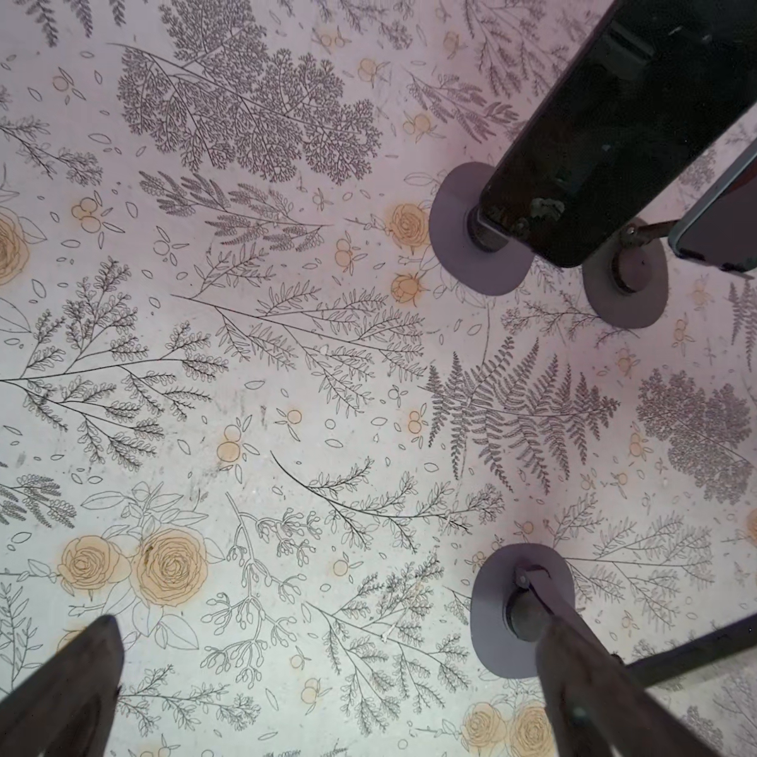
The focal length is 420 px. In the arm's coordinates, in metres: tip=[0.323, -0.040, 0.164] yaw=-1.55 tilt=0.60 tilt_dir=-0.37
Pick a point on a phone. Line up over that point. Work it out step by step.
Phone: pixel (675, 64)
Spot straight below the gripper: (259, 515)
Gap right in the picture ≈ 0.153 m
Gap up in the picture ≈ 0.182 m
Picture right, in the arm's axes = (cos(yaw), sin(yaw)) = (cos(-1.55), sin(-1.55)) = (0.021, -1.000)
Picture up, in the arm's axes = (-sin(yaw), cos(yaw)) = (1.000, 0.021)
Move = gap right × picture right + gap up × picture up = 0.153 × (0.021, -1.000) + 0.182 × (1.000, 0.021) = (0.185, -0.149) m
Goal = tip + move = (0.323, -0.040) + (0.185, -0.149) = (0.508, -0.189) m
Length of the move = √(0.185² + (-0.149)²) = 0.238 m
Lined up before the move (within 0.02 m)? 0.238 ≥ 0.02, so no
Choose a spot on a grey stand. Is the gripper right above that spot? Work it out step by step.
Grey stand: pixel (494, 272)
Spot straight below the gripper: (259, 515)
Gap right in the picture ≈ 0.160 m
Gap up in the picture ≈ 0.148 m
Picture right, in the arm's axes = (cos(yaw), sin(yaw)) = (cos(-1.55), sin(-1.55)) = (0.021, -1.000)
Picture up, in the arm's axes = (-sin(yaw), cos(yaw)) = (1.000, 0.021)
Move = gap right × picture right + gap up × picture up = 0.160 × (0.021, -1.000) + 0.148 × (1.000, 0.021) = (0.151, -0.157) m
Goal = tip + move = (0.323, -0.040) + (0.151, -0.157) = (0.474, -0.197) m
Length of the move = √(0.151² + (-0.157)²) = 0.218 m
Lined up (within 0.02 m)? 0.218 ≥ 0.02, so no
